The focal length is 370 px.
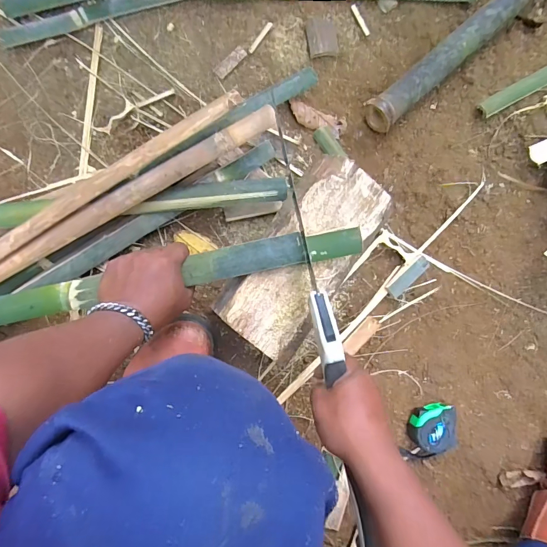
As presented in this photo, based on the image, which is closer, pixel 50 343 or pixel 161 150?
pixel 50 343

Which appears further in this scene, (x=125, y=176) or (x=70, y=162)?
(x=70, y=162)

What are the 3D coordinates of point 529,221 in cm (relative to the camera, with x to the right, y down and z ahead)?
(45.9, -9.3, 65.9)

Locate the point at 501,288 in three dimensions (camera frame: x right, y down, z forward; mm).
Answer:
(395, 26, 636)

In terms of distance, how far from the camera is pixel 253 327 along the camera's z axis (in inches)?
18.02

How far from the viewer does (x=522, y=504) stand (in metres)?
0.623

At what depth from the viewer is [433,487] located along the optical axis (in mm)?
605

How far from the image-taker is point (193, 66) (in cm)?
60.8

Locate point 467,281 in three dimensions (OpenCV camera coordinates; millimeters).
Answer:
(331, 14, 628)

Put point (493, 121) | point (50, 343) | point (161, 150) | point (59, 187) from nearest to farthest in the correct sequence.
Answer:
point (50, 343) < point (161, 150) < point (59, 187) < point (493, 121)

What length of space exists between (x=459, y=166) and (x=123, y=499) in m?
0.681

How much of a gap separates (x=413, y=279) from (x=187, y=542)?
0.548m

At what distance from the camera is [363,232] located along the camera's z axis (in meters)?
0.484

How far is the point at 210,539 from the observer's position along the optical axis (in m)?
0.136

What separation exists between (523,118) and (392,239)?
1.105ft

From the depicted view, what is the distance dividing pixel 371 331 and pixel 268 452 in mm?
461

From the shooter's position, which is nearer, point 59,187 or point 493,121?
point 59,187

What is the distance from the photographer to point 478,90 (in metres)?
0.650

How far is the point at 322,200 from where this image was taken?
0.473 m

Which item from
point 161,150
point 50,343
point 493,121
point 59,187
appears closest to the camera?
point 50,343

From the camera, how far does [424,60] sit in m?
0.603

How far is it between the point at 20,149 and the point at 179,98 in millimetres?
255

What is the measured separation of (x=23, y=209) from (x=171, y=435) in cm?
54.2
